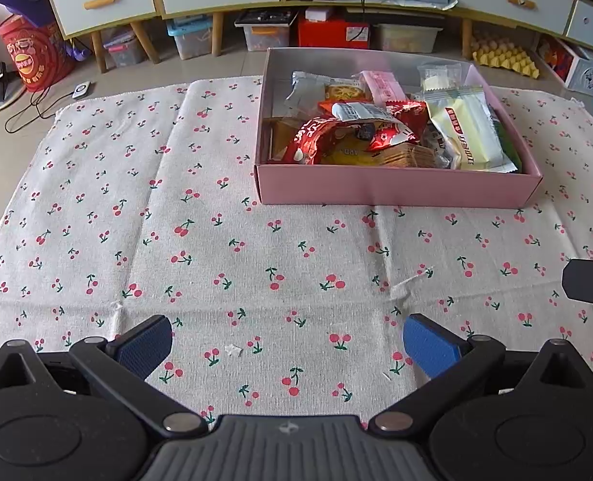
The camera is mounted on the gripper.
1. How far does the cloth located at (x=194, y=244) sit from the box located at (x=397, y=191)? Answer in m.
Somewhere around 0.164 meters.
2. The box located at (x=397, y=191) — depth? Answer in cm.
27.5 centimeters or so.
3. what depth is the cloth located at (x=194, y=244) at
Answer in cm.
It's roughly 27.3 centimeters from the lens.
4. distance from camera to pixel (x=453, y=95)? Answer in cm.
27.6 centimeters from the camera.
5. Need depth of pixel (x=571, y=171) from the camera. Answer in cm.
It's roughly 32.2 centimeters from the lens.
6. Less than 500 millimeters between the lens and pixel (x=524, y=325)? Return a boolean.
True
